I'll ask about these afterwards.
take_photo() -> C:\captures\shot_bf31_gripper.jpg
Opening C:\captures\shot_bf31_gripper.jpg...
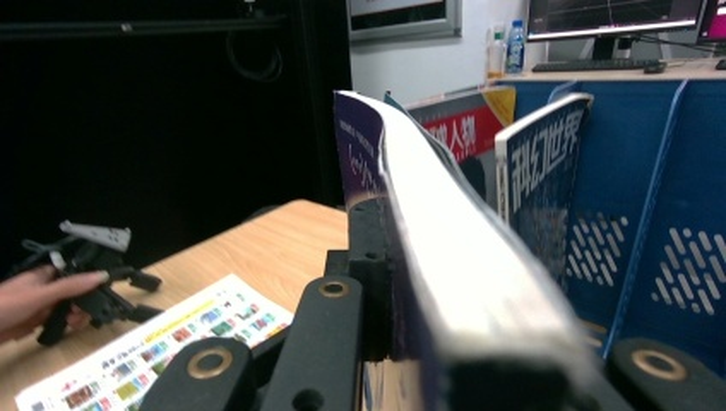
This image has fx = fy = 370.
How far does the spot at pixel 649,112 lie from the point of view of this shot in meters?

0.33 metres

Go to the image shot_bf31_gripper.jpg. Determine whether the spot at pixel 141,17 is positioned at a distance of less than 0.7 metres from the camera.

No

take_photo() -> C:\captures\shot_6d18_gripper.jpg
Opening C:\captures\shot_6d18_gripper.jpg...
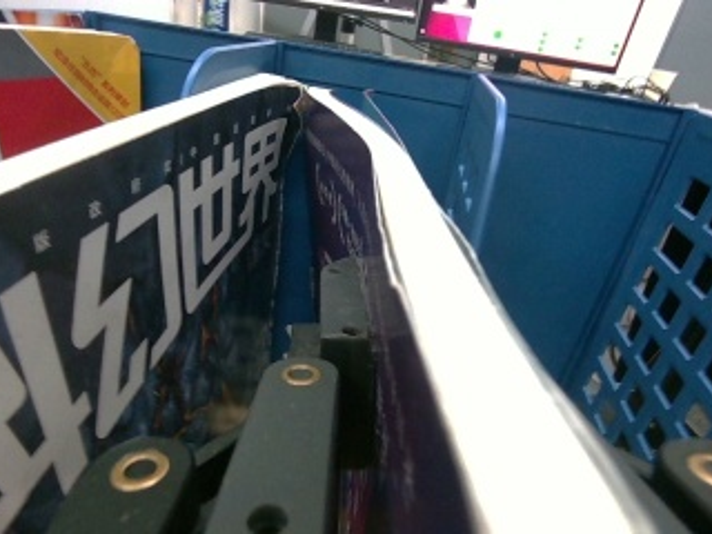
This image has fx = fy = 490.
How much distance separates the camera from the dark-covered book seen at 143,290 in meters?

0.10 metres

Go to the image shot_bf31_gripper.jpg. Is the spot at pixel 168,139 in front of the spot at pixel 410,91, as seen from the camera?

Yes

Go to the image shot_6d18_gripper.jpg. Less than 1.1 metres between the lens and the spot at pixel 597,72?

No

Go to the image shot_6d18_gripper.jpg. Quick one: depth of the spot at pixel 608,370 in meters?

0.21 metres

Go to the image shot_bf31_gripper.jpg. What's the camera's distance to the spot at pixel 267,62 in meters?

1.71 metres

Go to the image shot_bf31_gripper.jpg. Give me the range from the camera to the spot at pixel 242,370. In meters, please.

0.06 metres

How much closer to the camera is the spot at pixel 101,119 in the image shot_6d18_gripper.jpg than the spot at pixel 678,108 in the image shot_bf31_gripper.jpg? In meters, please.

0.10 metres

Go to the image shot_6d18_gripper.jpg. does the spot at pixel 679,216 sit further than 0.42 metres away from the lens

No

